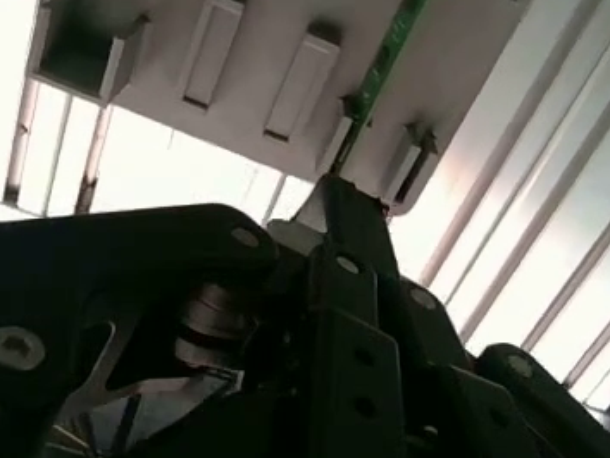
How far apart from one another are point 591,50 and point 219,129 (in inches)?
7.33

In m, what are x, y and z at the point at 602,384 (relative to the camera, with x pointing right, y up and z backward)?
(0.191, -0.100, -0.435)

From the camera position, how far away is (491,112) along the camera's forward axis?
1.143 ft

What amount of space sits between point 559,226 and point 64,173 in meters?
0.28

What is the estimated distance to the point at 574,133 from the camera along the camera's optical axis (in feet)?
1.16

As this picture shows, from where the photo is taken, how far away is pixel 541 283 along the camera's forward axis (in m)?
0.40

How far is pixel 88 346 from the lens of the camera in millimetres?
99

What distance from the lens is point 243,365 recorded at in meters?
0.12

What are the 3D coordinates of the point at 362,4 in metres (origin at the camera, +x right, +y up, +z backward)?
(0.027, 0.103, -0.319)

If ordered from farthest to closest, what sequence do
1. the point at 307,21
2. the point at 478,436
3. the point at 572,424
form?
the point at 307,21 → the point at 572,424 → the point at 478,436

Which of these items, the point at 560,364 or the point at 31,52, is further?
the point at 560,364

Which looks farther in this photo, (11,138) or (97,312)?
(11,138)

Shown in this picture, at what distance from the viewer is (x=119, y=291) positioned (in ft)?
0.32

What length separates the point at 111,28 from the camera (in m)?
0.33

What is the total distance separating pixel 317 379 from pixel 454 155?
0.949ft

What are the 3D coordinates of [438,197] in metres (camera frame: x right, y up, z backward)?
(0.073, 0.017, -0.374)

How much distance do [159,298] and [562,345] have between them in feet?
1.21

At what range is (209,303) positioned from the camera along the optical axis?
11.3 cm

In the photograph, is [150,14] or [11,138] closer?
[150,14]

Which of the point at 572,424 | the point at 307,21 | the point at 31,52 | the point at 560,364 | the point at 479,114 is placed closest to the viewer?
the point at 572,424

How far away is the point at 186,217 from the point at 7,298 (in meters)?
0.04

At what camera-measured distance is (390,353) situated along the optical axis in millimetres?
101

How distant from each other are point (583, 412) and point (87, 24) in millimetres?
290
